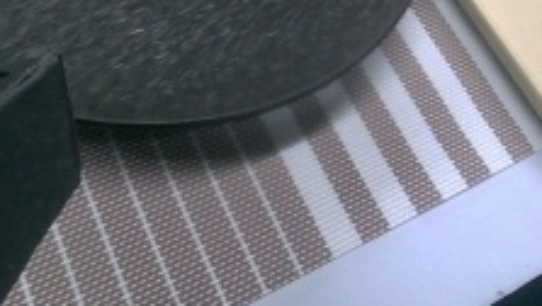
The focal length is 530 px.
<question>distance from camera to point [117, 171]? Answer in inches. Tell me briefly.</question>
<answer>About 7 inches.</answer>
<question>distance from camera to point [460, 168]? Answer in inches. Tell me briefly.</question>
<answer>About 7 inches.</answer>
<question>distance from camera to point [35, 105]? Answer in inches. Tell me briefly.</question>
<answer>About 3 inches.</answer>
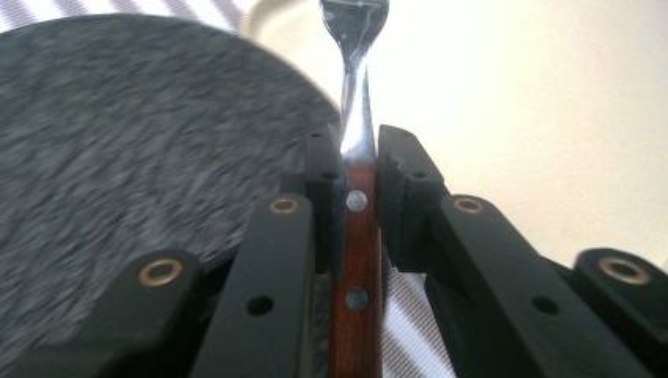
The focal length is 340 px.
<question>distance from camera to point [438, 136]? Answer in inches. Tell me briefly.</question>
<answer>About 7 inches.</answer>
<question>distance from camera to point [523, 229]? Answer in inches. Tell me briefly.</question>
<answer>About 7 inches.</answer>
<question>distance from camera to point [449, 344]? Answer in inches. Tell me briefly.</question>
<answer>About 3 inches.</answer>
